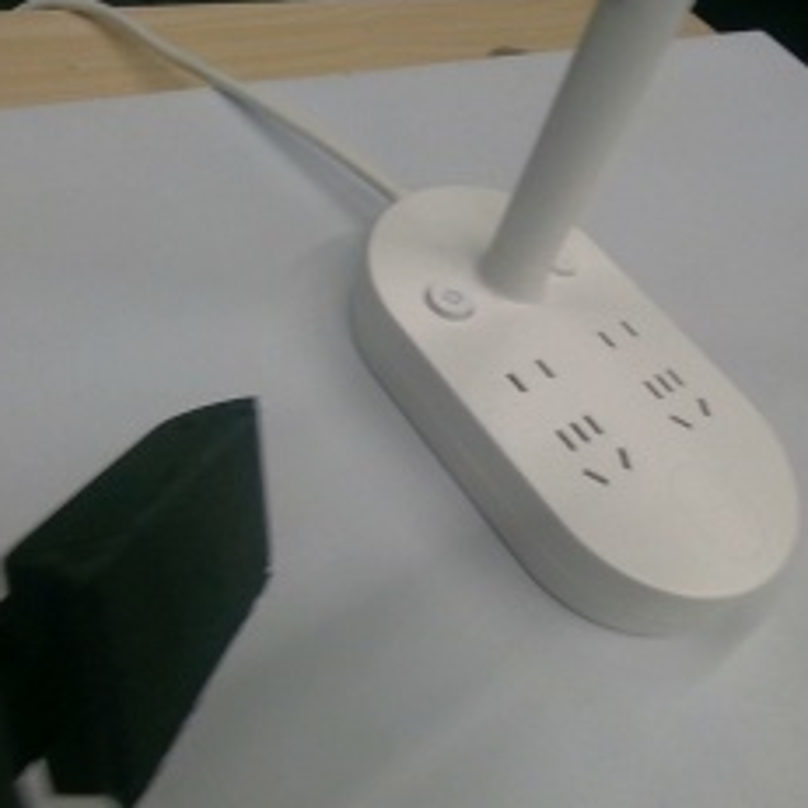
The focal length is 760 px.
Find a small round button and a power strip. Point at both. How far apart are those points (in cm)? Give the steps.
Small round button: pixel (452, 302), depth ≈ 24.9 cm
Power strip: pixel (606, 445), depth ≈ 23.5 cm
Offset in the image plane ≈ 6.7 cm
Depth offset = 24.9 - 23.5 = 1.4 cm
Total distance = √(offset in the image plane² + depth offset²) = √(6.7² + 1.4²) = 6.8 cm
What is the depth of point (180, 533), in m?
0.074
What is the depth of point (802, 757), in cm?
22.6
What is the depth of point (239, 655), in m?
0.191
